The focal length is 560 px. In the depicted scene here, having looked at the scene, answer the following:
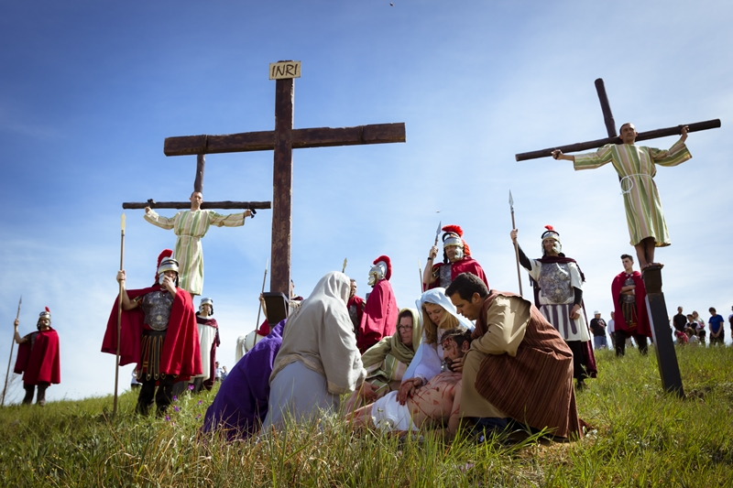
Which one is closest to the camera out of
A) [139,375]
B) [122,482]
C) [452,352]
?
[122,482]

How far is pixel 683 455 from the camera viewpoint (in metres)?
3.47

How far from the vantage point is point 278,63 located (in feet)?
24.0

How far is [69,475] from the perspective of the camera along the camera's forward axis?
109 inches

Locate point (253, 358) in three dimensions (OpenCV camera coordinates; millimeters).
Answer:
(-925, 936, 4590)

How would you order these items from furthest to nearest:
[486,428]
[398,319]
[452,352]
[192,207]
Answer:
[192,207]
[398,319]
[452,352]
[486,428]

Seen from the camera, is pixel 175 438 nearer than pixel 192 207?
Yes

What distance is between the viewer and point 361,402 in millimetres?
4602

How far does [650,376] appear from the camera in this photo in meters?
6.61

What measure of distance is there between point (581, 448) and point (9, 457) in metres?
3.92

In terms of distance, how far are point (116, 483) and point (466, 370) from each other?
2191mm

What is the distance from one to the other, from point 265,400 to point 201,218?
4.37 m

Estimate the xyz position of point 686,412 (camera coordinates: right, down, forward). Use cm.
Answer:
(249, 131, 437)

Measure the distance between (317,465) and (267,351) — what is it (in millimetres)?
2031

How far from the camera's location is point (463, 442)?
3359 millimetres

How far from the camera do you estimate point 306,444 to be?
2744 mm

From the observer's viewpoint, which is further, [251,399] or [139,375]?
[139,375]

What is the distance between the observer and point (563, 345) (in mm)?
3873

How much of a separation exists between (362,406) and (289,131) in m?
4.08

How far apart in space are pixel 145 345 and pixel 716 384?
6.33 m

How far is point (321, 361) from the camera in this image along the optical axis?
4367mm

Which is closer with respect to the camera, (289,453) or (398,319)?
(289,453)

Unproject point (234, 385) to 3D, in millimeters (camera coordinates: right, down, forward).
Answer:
(-1046, 1122, 4438)
